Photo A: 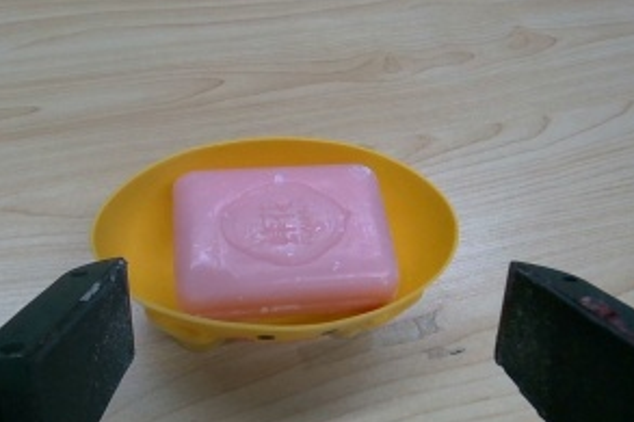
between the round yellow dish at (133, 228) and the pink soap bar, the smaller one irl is the pink soap bar.
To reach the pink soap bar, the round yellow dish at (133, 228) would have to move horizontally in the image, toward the right.
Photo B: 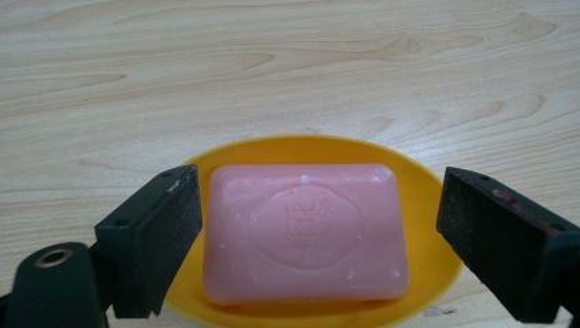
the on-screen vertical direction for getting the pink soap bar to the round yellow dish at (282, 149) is up
